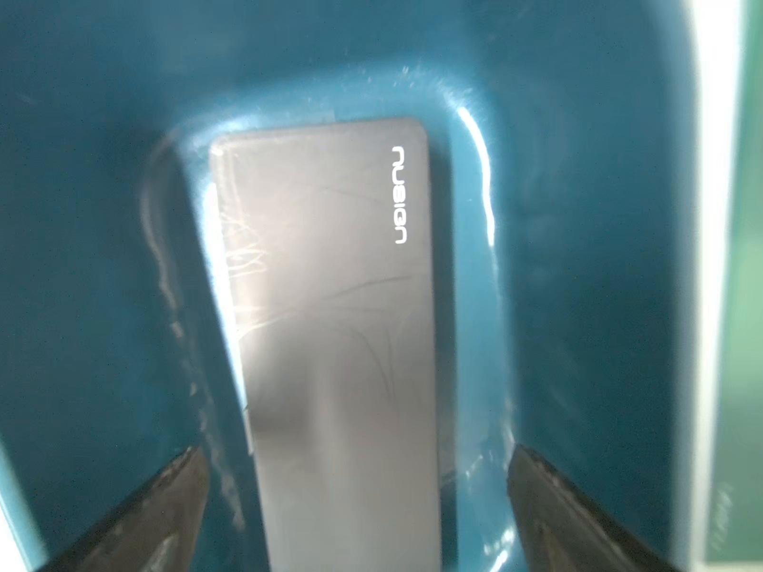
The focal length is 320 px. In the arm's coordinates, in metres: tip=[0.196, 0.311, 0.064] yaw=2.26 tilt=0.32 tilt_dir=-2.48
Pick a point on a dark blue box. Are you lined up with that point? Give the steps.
Dark blue box: at (56, 247)
Where the gripper would land: (360, 425)
Gap right in the image ≈ -0.088 m
Gap up in the image ≈ 0.060 m
Image right, in the arm's axes = (cos(yaw), sin(yaw)) = (cos(2.26), sin(2.26)) = (-0.636, 0.772)
Image up, in the arm's axes = (-sin(yaw), cos(yaw)) = (-0.772, -0.636)
Move = gap right × image right + gap up × image up = -0.088 × (-0.636, 0.772) + 0.060 × (-0.772, -0.636) = (0.010, -0.106) m
Target = tip + move = (0.196, 0.311) + (0.010, -0.106) = (0.206, 0.205) m
Distance to move = √(0.010² + (-0.106)²) = 0.106 m
Lined up (within 0.02 m)? 0.106 ≥ 0.02, so no
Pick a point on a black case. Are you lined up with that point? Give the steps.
Black case: at (328, 322)
Where the gripper would land: (360, 425)
Gap right in the image ≈ -0.011 m
Gap up in the image ≈ 0.037 m
Image right, in the arm's axes = (cos(yaw), sin(yaw)) = (cos(2.26), sin(2.26)) = (-0.636, 0.772)
Image up, in the arm's axes = (-sin(yaw), cos(yaw)) = (-0.772, -0.636)
Move = gap right × image right + gap up × image up = -0.011 × (-0.636, 0.772) + 0.037 × (-0.772, -0.636) = (-0.022, -0.032) m
Target = tip + move = (0.196, 0.311) + (-0.022, -0.032) = (0.174, 0.279) m
Distance to move = √((-0.022)² + (-0.032)²) = 0.039 m
Lined up (within 0.02 m)? 0.039 ≥ 0.02, so no
